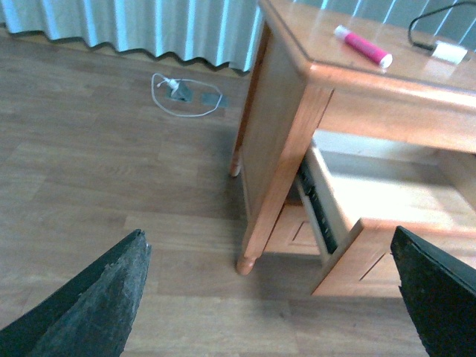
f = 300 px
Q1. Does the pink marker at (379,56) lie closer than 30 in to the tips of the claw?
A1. yes

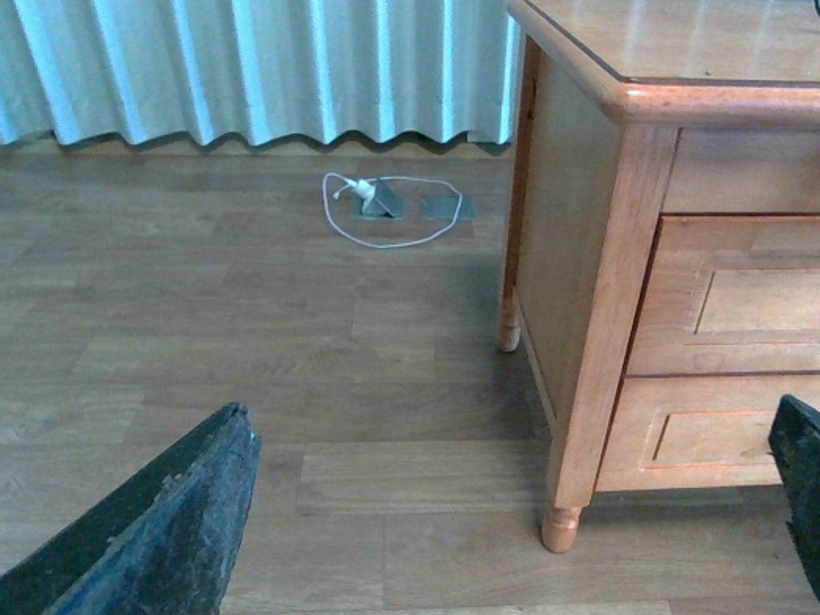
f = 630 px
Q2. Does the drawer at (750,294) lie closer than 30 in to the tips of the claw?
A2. yes

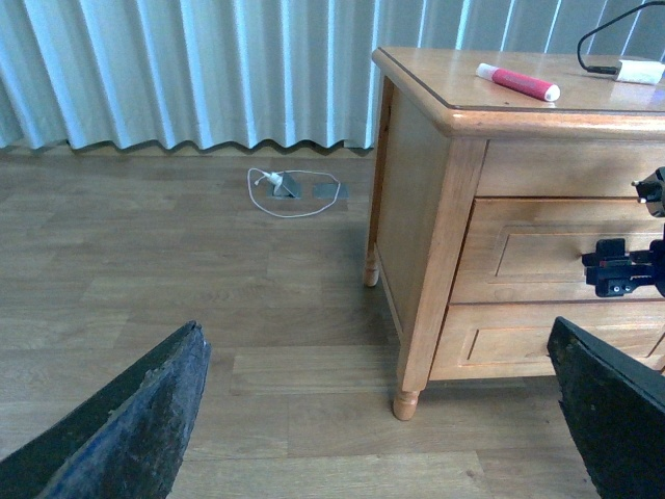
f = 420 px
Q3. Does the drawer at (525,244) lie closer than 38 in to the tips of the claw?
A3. yes

